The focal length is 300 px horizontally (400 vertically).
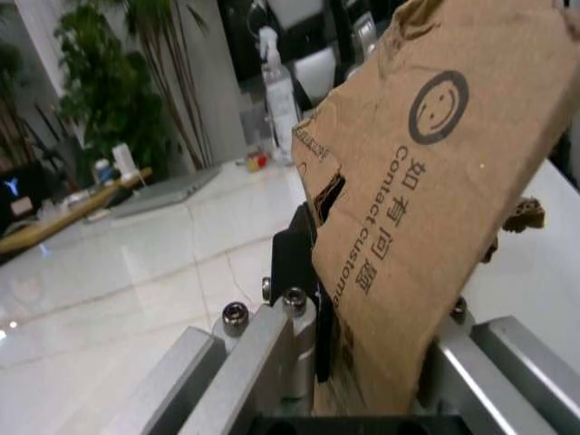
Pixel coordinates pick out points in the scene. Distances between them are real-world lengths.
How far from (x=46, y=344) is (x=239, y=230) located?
0.27m

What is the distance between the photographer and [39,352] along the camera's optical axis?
360 millimetres

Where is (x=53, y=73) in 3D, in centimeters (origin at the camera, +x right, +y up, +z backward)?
(-217.6, 102.8, -268.4)

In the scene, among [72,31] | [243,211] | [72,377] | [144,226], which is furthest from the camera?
[72,31]

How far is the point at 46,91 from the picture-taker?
2.93m

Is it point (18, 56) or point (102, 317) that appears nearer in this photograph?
point (102, 317)

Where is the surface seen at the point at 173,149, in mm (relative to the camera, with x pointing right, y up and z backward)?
(-1232, 574, -3135)

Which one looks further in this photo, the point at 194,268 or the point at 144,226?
the point at 144,226

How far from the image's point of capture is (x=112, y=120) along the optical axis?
250.2 cm

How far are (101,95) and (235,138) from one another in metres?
1.19

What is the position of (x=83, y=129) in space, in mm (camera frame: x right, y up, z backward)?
(-1959, 663, -2776)

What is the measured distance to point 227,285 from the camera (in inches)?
13.25

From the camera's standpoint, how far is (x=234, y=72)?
259.5cm

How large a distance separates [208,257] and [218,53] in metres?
2.52

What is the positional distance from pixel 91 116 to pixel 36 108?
0.91m

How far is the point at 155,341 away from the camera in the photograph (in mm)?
298

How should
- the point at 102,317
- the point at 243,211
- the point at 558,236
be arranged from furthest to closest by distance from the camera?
the point at 243,211 → the point at 102,317 → the point at 558,236

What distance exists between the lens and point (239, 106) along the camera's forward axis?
268.0cm

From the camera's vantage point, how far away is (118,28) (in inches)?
102.44

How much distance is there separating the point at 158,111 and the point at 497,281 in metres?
3.00

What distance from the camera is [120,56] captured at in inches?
98.85

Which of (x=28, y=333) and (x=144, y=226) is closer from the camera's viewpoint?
(x=28, y=333)

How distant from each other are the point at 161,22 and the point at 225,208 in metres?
2.37
